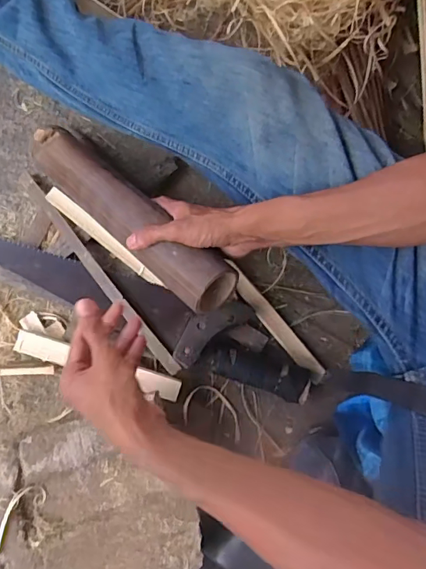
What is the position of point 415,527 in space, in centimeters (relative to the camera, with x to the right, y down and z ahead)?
(12.5, 14.9, 32.7)

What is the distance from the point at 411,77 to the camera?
76.4 cm

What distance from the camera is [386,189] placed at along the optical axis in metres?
0.430

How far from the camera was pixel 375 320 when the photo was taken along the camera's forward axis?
0.474m

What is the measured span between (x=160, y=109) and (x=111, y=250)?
212mm

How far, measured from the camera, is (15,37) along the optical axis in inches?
23.80

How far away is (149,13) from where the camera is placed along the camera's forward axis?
0.717 meters

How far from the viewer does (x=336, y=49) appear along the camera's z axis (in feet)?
2.185

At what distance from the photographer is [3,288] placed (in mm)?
646

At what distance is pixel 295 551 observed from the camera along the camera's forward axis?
0.324 m

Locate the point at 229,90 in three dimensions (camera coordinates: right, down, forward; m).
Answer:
(0.014, -0.224, 0.508)

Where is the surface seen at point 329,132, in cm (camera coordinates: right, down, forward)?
(11.8, -16.6, 49.0)

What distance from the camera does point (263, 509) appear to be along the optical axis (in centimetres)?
34.2

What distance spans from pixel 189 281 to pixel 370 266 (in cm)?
18.3
